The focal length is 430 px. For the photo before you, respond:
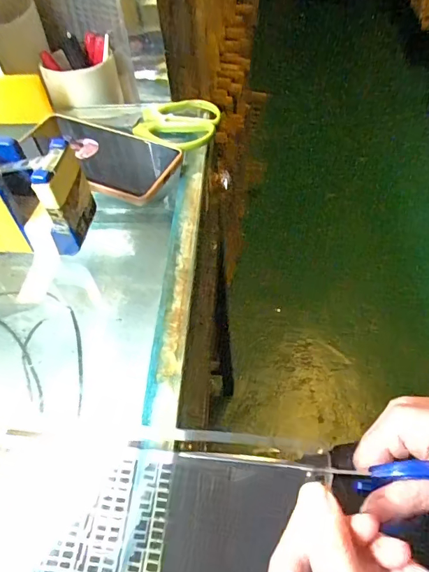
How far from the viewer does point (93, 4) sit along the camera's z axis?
475 mm

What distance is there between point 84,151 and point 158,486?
31.0 cm

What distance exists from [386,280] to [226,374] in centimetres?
52.7

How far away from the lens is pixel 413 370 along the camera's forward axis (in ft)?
3.403

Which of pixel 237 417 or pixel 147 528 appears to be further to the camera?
pixel 237 417

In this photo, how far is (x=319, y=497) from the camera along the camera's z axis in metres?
0.207

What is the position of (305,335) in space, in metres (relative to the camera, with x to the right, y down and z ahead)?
(0.242, 0.131, 1.139)

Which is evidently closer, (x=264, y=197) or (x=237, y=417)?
(x=237, y=417)

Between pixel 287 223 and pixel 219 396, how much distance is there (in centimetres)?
49.5

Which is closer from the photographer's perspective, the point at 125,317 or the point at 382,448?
the point at 382,448

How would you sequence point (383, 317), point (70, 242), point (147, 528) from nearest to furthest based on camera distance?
point (147, 528) < point (70, 242) < point (383, 317)

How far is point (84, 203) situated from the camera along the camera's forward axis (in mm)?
334

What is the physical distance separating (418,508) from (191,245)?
23.4cm

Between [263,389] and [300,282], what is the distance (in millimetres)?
320

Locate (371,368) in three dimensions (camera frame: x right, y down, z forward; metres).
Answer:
(0.388, 0.203, 1.064)

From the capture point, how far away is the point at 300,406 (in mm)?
1021

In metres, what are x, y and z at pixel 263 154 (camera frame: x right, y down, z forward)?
(0.130, -0.353, 1.150)

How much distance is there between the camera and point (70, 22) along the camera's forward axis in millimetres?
507

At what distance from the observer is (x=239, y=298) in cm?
115.1

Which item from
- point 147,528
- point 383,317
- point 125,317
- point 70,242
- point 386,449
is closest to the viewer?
point 147,528

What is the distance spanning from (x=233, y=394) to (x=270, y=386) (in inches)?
3.64

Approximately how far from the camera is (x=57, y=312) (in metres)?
0.507

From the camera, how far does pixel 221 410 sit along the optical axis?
1.004m
